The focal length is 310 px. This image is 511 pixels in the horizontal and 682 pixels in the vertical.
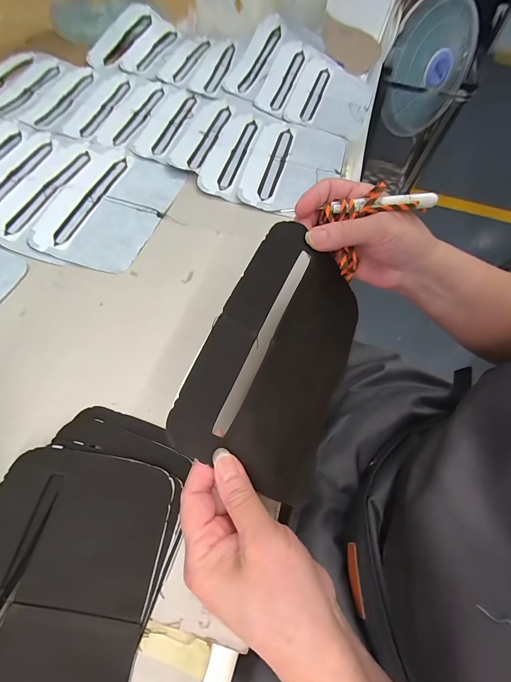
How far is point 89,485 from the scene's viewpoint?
250mm

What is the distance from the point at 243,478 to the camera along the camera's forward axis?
20.5 centimetres

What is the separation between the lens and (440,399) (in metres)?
0.446

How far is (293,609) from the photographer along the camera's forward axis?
16.0 centimetres

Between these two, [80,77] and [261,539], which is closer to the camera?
[261,539]

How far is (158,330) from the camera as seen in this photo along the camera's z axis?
326 millimetres

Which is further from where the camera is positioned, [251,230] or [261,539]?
[251,230]

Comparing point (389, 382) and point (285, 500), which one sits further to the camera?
point (389, 382)

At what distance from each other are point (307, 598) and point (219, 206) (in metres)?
0.407

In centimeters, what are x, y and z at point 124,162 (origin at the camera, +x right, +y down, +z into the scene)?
(-18.6, -25.2, 44.1)

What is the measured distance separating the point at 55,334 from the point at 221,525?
0.254m

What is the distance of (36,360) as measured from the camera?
0.307m

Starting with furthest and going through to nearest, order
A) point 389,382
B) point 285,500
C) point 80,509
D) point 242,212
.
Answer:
point 389,382, point 242,212, point 80,509, point 285,500

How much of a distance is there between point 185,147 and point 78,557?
1.625ft

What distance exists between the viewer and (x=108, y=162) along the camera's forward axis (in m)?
0.442

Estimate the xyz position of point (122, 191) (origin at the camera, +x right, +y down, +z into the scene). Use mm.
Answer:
(-176, -197, 412)

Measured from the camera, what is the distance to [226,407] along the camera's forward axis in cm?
22.7

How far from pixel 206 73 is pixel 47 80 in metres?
0.277

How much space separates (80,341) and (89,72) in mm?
543

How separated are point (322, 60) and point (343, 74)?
46 millimetres

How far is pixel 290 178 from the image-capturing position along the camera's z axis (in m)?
0.439

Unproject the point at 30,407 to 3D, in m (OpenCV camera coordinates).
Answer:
(-0.204, 0.060, 0.283)

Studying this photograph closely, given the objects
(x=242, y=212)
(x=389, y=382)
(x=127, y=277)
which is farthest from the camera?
(x=389, y=382)
